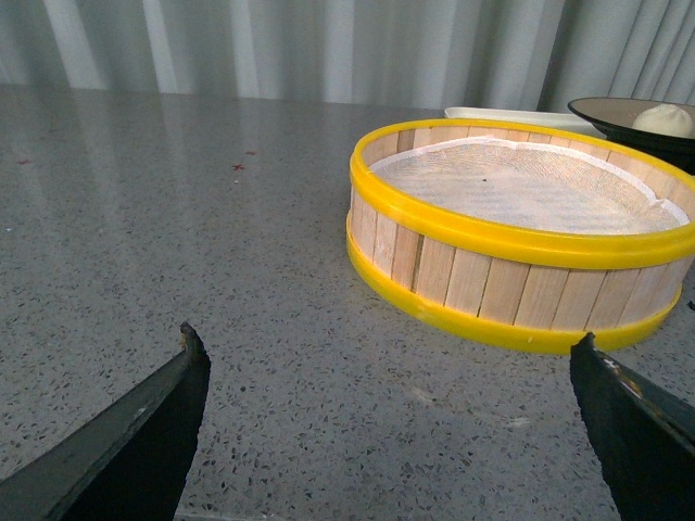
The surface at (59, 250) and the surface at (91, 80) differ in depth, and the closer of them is the surface at (59, 250).
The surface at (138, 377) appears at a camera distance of 19.6 cm.
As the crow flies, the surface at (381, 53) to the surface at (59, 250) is 59.5 cm.
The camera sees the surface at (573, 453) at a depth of 17.2 cm.
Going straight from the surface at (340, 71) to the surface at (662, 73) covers 50.8 cm.
